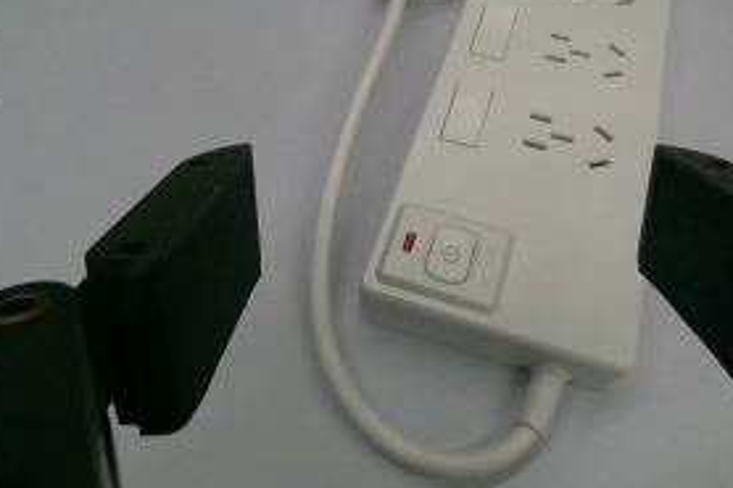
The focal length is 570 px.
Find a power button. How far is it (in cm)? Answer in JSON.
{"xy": [454, 241], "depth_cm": 18.2}
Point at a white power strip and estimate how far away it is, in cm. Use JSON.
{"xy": [504, 275], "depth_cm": 17.9}
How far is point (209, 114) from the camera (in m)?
0.239
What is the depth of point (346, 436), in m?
0.176
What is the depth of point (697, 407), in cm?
18.4
